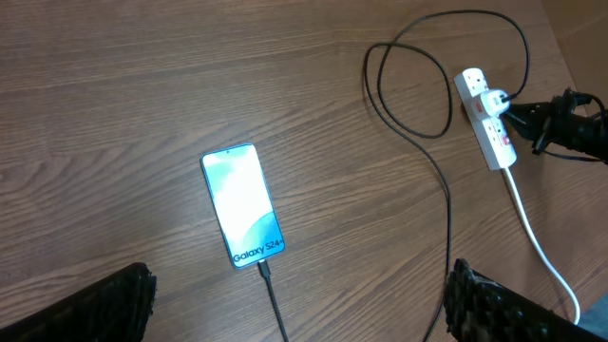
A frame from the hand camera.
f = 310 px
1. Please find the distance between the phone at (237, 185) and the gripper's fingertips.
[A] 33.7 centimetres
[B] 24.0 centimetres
A
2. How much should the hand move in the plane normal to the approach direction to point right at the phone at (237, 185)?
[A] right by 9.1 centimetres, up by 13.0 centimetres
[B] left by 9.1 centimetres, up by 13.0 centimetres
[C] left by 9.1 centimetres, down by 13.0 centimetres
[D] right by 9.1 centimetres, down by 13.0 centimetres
C
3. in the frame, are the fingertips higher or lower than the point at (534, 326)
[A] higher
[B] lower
A
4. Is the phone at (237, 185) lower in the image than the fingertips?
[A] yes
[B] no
B
